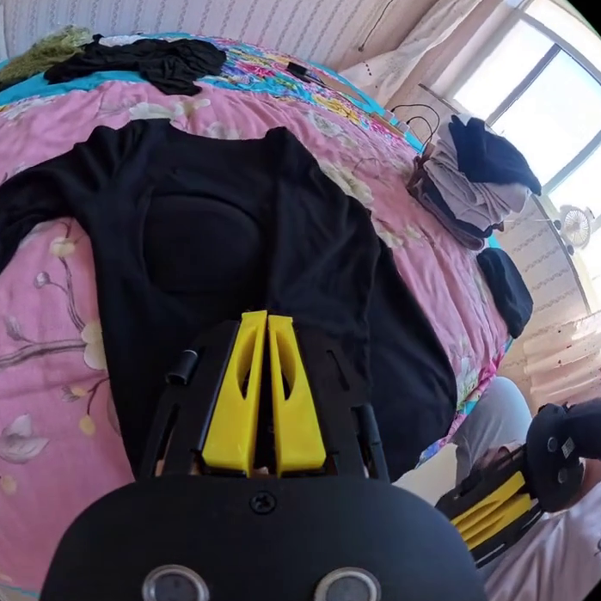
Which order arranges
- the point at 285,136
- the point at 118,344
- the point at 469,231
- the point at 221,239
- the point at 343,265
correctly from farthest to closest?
the point at 469,231
the point at 285,136
the point at 343,265
the point at 221,239
the point at 118,344

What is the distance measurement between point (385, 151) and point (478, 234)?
38.1 centimetres

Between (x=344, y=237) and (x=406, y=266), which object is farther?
(x=406, y=266)

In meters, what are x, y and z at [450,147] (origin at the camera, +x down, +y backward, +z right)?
(-0.390, -0.488, 0.393)

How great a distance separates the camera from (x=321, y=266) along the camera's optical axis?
11.19 inches

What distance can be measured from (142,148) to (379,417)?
1.502 feet

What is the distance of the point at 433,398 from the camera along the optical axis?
30.7cm

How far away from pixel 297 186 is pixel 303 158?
0.078m

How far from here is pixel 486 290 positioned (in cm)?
59.2

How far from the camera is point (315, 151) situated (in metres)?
0.469

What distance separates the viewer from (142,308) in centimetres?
17.4

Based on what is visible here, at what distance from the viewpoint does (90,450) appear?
118 millimetres

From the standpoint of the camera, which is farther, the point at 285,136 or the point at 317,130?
the point at 317,130

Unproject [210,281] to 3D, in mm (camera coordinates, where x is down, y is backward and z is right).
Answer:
(-18, -215, -84)

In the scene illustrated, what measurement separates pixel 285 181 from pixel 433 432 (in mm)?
441

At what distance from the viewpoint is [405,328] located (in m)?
0.328

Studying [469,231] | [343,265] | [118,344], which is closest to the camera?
[118,344]

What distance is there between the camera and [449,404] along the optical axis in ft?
1.079

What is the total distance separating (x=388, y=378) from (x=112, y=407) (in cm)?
28.9

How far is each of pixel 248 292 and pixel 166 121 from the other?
1.115ft

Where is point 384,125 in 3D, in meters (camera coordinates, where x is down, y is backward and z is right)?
(-0.843, -0.970, 0.426)

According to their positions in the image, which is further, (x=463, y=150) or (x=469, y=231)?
(x=469, y=231)

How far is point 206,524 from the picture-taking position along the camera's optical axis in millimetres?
36
